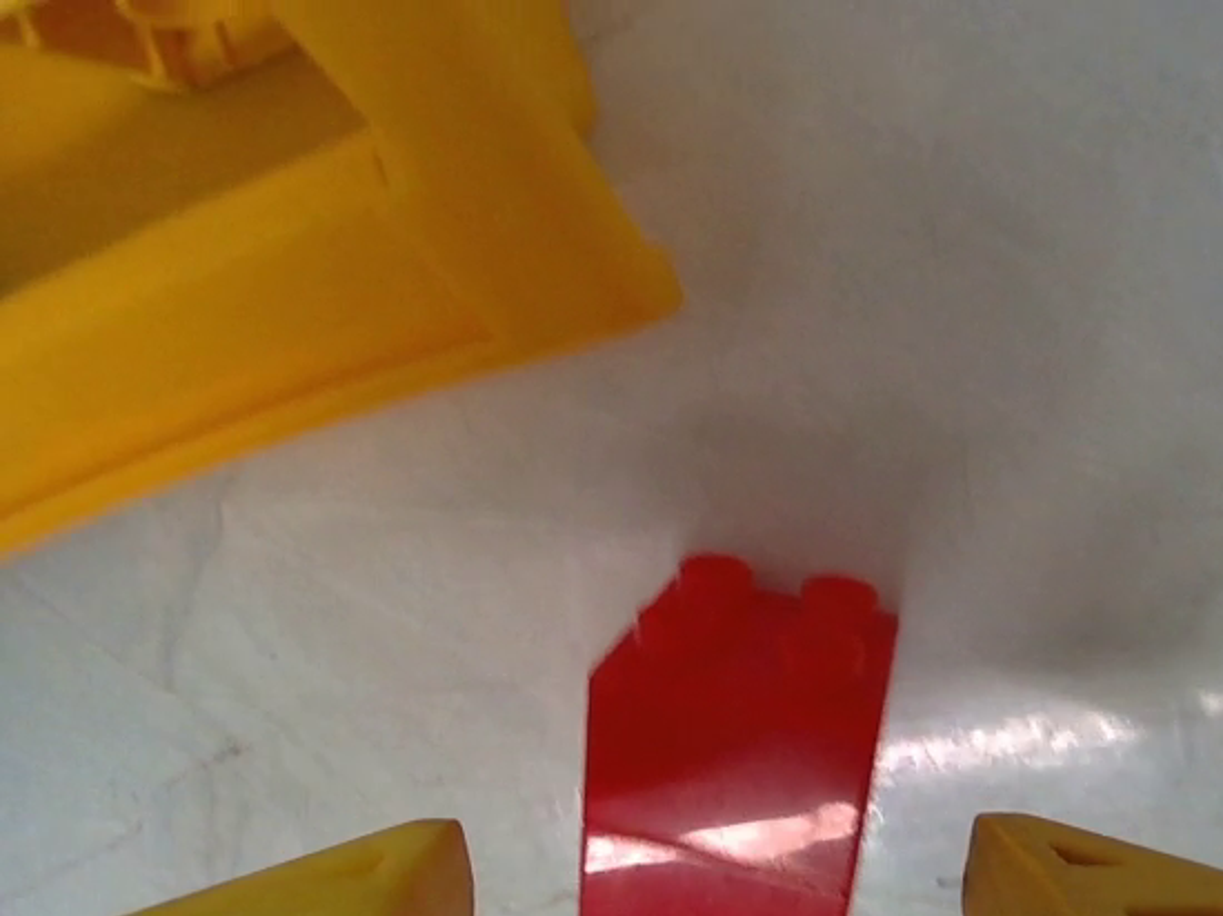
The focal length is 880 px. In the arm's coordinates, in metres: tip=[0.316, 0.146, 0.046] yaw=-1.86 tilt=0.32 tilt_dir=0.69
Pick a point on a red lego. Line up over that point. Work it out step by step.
Red lego: at (734, 779)
Where the gripper would land: (721, 850)
Error right in the picture ≈ 0.002 m
Error up in the picture ≈ 0.009 m
Picture right, in the arm's axes = (cos(yaw), sin(yaw)) = (cos(-1.86), sin(-1.86)) = (-0.285, -0.958)
Picture up, in the arm's axes = (-sin(yaw), cos(yaw)) = (0.958, -0.285)
Move = error right · picture right + error up · picture up = 0.002 · (-0.285, -0.958) + 0.009 · (0.958, -0.285) = (0.008, -0.004) m
New position = tip + move = (0.316, 0.146) + (0.008, -0.004) = (0.324, 0.142) m
Length of the move = √(0.008² + (-0.004)²) = 0.009 m
Lined up already (within 0.02 m)? 0.009 < 0.02, so yes
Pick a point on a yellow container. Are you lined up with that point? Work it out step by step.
Yellow container: at (445, 267)
Where the gripper would land: (721, 850)
Error right in the picture ≈ -0.019 m
Error up in the picture ≈ 0.061 m
Picture right, in the arm's axes = (cos(yaw), sin(yaw)) = (cos(-1.86), sin(-1.86)) = (-0.285, -0.958)
Picture up, in the arm's axes = (-sin(yaw), cos(yaw)) = (0.958, -0.285)
Move = error right · picture right + error up · picture up = -0.019 · (-0.285, -0.958) + 0.061 · (0.958, -0.285) = (0.064, 0.001) m
New position = tip + move = (0.316, 0.146) + (0.064, 0.001) = (0.380, 0.147) m
Length of the move = √(0.064² + 0.001²) = 0.064 m
Lined up (within 0.02 m)? 0.064 ≥ 0.02, so no
